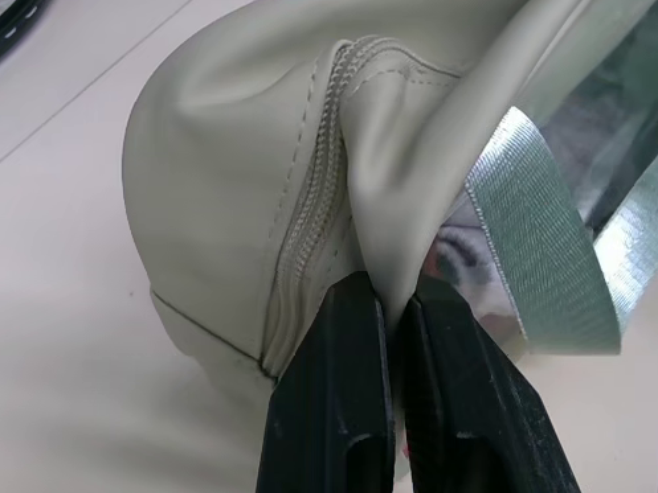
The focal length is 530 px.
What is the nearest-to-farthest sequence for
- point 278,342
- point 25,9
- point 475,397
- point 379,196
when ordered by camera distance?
point 475,397 < point 379,196 < point 278,342 < point 25,9

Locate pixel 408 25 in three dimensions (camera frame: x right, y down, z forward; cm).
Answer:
(1.6, -4.6, 10.8)

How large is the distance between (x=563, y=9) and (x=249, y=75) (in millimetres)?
63

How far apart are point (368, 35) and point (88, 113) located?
284 millimetres

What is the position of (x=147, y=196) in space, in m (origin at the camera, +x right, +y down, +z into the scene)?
(-0.038, -0.011, 0.111)

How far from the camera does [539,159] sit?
3.83 inches

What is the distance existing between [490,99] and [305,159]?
1.38 inches

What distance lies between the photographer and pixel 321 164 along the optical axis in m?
0.096

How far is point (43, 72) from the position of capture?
368mm

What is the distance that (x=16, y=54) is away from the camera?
15.09 inches

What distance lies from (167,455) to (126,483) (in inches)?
0.67

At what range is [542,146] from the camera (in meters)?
0.097

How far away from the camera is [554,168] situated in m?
0.098

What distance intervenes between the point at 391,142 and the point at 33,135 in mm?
307

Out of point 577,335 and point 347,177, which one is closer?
point 347,177

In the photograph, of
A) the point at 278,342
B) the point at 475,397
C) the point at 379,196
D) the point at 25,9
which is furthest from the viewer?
the point at 25,9

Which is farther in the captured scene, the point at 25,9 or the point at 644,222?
the point at 25,9

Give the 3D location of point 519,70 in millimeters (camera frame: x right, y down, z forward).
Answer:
(35, -33, 96)

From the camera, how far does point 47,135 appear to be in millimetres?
324

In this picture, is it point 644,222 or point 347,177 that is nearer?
point 347,177

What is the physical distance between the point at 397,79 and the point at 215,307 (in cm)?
6.1

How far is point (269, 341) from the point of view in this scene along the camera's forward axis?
0.371 feet

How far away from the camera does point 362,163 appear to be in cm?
9.0
